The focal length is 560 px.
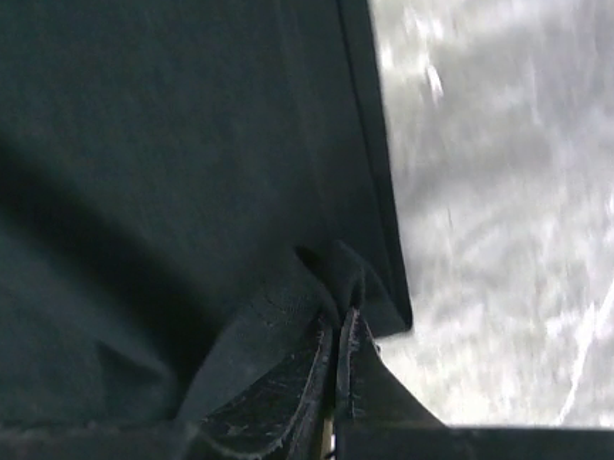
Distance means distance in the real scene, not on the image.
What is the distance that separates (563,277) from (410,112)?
0.09 m

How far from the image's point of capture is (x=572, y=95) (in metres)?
0.18

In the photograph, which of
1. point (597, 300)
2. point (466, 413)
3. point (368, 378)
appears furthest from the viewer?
point (466, 413)

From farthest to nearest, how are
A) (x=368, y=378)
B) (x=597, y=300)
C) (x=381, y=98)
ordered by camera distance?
(x=597, y=300)
(x=381, y=98)
(x=368, y=378)

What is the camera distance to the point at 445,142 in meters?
0.19

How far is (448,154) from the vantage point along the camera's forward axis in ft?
0.61

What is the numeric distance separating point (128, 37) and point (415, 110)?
90 millimetres

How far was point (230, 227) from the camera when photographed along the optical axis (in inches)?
7.69

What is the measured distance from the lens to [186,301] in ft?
0.68

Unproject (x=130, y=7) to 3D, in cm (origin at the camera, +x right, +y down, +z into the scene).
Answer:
(-5.1, -6.5, 17.1)

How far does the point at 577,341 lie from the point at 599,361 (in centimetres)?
1.5

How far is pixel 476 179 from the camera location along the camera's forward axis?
0.624ft

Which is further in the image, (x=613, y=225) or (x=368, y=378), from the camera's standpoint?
(x=613, y=225)

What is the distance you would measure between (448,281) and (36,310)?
150mm

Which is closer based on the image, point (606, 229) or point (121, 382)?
point (606, 229)

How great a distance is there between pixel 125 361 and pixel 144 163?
7.8 cm

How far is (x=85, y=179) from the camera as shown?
189mm

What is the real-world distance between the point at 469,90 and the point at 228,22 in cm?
7.8

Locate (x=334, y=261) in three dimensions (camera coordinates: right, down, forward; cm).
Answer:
(1.0, 1.1, 19.0)

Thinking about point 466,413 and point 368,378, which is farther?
point 466,413

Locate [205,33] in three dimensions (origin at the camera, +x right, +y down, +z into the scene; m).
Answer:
(-0.030, -0.059, 0.173)

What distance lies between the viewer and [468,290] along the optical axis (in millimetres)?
206

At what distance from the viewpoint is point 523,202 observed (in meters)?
0.19
